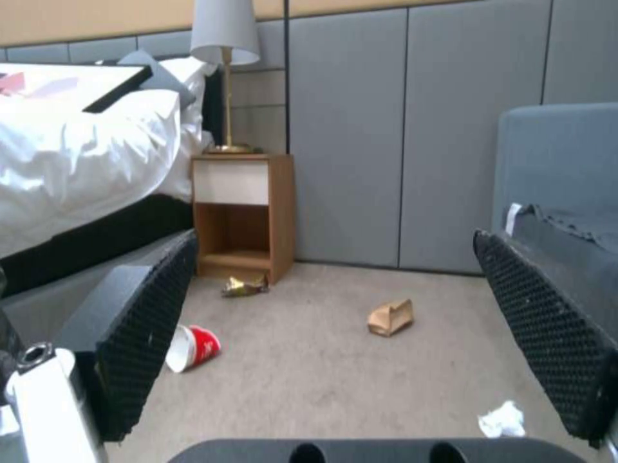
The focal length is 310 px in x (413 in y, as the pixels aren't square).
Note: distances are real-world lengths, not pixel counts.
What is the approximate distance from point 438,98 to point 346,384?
3.426 feet

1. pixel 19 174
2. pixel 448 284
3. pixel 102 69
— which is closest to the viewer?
pixel 19 174

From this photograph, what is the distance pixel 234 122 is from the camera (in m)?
1.524

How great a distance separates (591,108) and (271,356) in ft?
4.413

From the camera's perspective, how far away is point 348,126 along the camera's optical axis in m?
1.457

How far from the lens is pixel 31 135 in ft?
2.462

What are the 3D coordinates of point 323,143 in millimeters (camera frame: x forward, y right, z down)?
(1490, 65, -313)

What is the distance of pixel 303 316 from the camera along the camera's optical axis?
1.104 meters

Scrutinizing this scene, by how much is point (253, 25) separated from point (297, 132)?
39.5 centimetres

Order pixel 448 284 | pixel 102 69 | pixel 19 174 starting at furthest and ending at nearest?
pixel 448 284
pixel 102 69
pixel 19 174

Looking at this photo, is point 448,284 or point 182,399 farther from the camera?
point 448,284

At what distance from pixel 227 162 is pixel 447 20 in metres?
1.027

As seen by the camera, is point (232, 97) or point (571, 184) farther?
point (232, 97)

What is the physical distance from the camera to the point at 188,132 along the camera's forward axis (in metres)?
1.262

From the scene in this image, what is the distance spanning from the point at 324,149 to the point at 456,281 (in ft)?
2.463

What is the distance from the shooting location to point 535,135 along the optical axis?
47.58 inches

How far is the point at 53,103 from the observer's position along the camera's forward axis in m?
0.917

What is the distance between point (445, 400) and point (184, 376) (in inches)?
25.64

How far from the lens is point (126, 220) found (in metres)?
1.025

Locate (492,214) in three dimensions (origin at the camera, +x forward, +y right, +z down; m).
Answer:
(1.341, 0.787, -0.055)

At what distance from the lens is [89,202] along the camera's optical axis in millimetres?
870

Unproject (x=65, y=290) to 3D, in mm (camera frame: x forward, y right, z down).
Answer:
(836, -659, 119)
